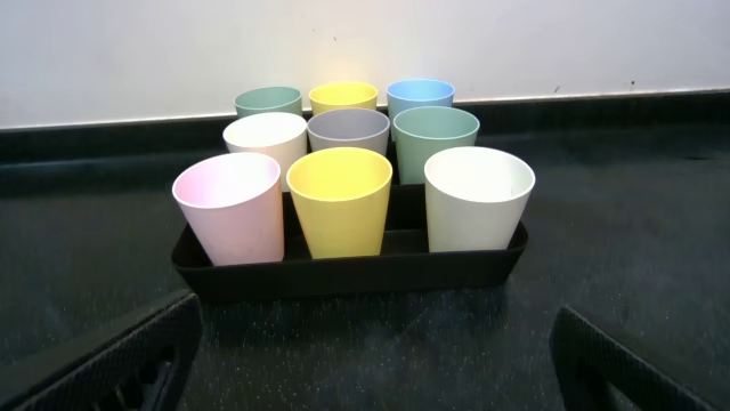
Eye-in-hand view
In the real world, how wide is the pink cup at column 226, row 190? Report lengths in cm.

about 6.7 cm

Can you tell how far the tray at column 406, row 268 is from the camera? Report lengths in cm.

about 27.1 cm

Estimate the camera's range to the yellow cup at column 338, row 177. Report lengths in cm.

about 30.3 cm

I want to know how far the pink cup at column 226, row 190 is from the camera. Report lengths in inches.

about 11.8 in

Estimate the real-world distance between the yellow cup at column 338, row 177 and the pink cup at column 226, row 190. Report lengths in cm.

about 9.1 cm

